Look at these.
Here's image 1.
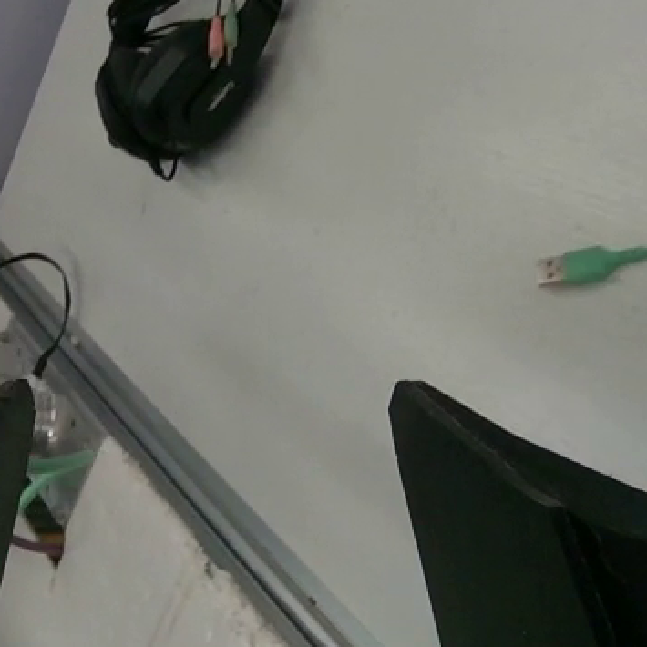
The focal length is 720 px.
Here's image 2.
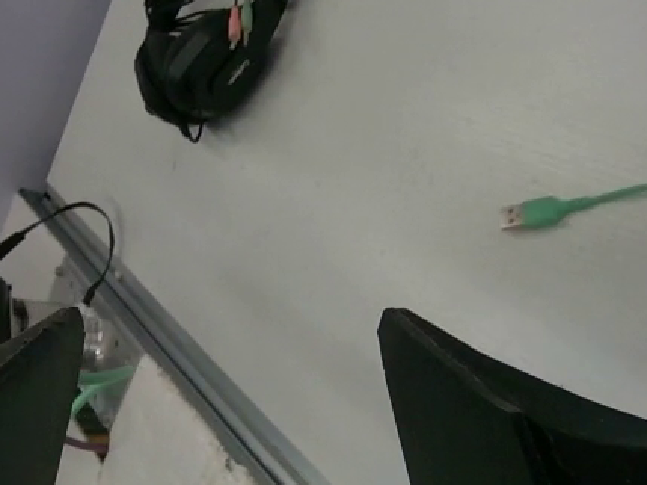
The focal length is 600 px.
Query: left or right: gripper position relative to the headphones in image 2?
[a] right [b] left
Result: a
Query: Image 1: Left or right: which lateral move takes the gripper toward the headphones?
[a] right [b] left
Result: b
